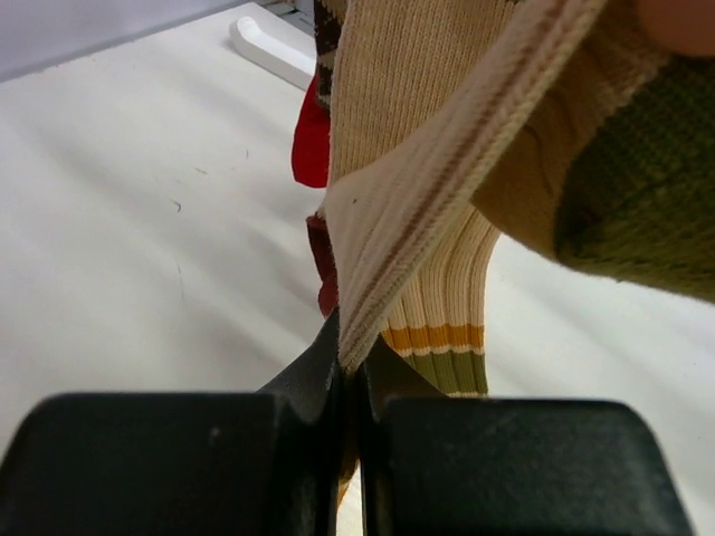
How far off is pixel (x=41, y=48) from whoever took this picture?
approximately 15.7 inches
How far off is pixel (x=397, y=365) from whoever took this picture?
approximately 3.8 inches
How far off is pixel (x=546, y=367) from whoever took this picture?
approximately 12.6 inches
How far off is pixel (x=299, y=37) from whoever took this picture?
approximately 20.4 inches
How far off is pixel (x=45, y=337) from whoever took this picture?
approximately 10.0 inches
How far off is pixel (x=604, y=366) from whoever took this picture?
approximately 13.0 inches
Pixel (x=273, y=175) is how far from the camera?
approximately 14.7 inches
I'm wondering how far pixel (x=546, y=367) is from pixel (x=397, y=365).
approximately 10.3 inches
